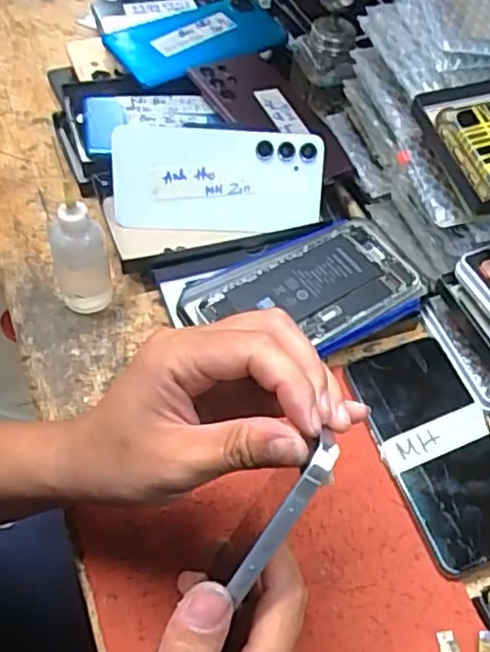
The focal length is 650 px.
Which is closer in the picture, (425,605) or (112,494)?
(112,494)

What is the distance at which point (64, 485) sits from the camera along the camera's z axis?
0.314 metres

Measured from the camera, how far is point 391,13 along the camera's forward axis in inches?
19.05

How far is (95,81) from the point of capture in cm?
61.2

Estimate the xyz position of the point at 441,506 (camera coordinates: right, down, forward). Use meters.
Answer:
(0.124, 0.115, 0.392)

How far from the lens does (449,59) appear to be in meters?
0.437

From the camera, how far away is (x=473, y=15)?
449 millimetres

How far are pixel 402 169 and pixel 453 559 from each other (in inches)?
11.00

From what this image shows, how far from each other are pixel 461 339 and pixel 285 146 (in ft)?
0.643

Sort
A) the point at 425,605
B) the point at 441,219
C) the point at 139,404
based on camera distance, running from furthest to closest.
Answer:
the point at 441,219
the point at 425,605
the point at 139,404

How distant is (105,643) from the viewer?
13.82 inches

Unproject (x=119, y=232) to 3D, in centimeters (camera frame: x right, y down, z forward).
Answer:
(-9.5, -7.0, 52.5)

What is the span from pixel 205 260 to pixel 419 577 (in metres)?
0.271

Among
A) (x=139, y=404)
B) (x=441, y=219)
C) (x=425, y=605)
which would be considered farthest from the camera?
(x=441, y=219)

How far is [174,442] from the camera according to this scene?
286mm

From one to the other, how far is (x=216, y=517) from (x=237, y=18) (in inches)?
18.57

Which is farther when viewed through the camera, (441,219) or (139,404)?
(441,219)

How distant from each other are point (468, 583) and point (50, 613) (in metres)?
0.344

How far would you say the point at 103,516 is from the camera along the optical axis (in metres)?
0.389

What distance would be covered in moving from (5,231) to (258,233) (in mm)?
197

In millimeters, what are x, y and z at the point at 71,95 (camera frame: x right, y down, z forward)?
(-144, -193, 584)

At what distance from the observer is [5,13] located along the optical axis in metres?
0.704
